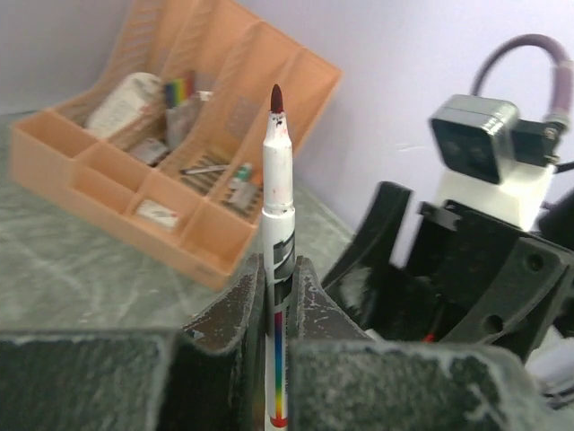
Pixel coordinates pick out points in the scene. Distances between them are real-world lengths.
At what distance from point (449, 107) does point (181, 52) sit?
1.812 ft

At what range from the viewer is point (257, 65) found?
2.252 ft

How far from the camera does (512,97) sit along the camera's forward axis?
0.648 m

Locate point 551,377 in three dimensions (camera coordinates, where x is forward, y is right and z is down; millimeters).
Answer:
(749, 531, 325)

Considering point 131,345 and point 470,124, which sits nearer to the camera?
point 131,345

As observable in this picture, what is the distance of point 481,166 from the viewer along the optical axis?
19.8cm

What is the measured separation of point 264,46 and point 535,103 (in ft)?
1.544

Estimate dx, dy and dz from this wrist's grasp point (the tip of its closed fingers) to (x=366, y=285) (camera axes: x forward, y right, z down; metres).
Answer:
(0.084, 0.049, 0.024)

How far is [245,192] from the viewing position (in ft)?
2.413

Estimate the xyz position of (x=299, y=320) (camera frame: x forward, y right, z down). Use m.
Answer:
(0.084, 0.003, 0.023)

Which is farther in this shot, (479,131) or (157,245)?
(157,245)

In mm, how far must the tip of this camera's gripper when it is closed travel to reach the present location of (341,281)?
81

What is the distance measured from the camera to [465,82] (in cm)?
68.0

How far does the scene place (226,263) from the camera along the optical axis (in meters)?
0.610

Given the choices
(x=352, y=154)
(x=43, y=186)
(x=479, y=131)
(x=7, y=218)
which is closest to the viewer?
(x=479, y=131)

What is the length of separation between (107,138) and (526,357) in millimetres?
556

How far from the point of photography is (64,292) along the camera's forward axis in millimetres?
462

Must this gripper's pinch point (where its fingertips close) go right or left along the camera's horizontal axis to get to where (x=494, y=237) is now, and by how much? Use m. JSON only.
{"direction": "right", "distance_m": 0.107}

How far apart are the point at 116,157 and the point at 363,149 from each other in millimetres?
491

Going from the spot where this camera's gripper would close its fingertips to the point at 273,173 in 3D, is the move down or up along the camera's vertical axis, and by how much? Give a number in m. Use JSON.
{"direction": "up", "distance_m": 0.030}

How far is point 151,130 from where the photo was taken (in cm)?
68.3

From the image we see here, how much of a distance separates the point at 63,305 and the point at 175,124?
35.0 centimetres

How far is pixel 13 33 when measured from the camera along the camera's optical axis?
1.783 ft

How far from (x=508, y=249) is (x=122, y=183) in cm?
51.7

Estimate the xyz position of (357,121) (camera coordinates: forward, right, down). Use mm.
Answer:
(810, 149, -197)

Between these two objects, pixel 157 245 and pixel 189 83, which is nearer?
pixel 157 245

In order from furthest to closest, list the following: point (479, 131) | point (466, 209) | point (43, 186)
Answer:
point (43, 186), point (466, 209), point (479, 131)
